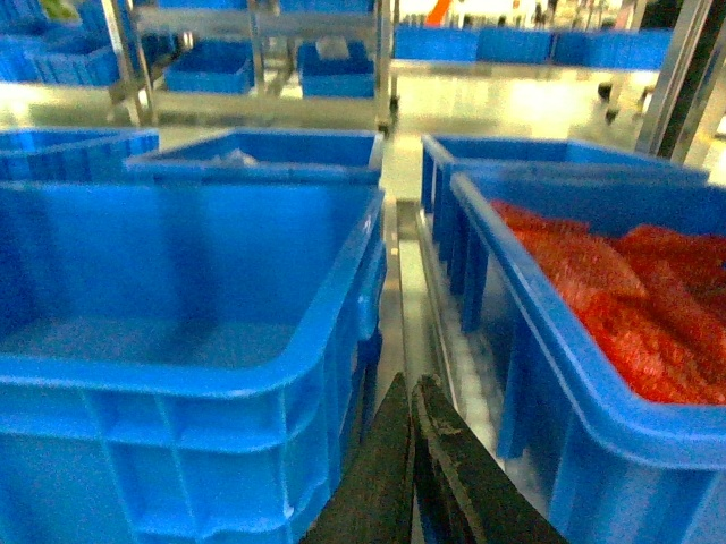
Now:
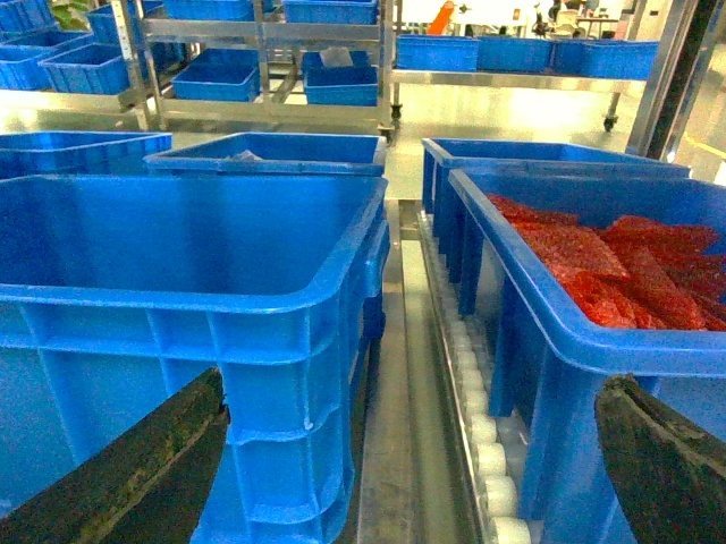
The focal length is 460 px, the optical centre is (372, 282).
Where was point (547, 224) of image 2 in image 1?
[556, 234]
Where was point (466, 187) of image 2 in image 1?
[469, 195]
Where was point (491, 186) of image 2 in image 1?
[495, 191]
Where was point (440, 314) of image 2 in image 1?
[441, 328]
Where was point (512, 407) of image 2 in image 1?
[523, 446]
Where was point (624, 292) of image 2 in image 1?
[643, 314]
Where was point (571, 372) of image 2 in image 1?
[605, 448]
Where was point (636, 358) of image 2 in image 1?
[696, 450]
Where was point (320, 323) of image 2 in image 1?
[301, 391]
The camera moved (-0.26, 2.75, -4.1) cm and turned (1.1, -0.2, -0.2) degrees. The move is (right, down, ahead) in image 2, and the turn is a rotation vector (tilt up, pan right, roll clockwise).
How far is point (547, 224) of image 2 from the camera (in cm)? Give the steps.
Match in image 1: (556, 234)
Lens distortion: small
Corrected for the turn = (556, 234) rotated by (-1.1, 0.2, 0.2) degrees = (558, 243)
Shift in y = 243 - 224 = 19 px
Pixels from centre = 243 - 282 = -39 px
Depth = (focal length * move down - pixels from centre * move ahead) / shift = (460 * 2.75 - (-39) * (-4.1)) / 19 = (1265 - 159.9) / 19 = 1105.1 / 19 = 58.2 cm
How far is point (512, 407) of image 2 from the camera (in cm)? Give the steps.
Match in image 1: (523, 446)
Lens distortion: small
Corrected for the turn = (523, 446) rotated by (-1.1, 0.2, 0.2) degrees = (525, 457)
Shift in y = 457 - 407 = 50 px
Pixels from centre = 457 - 282 = 175 px
Depth = (focal length * move down - pixels from centre * move ahead) / shift = (460 * 2.75 - 175 * (-4.1)) / 50 = (1265 - (-717.5)) / 50 = 1982.5 / 50 = 39.6 cm
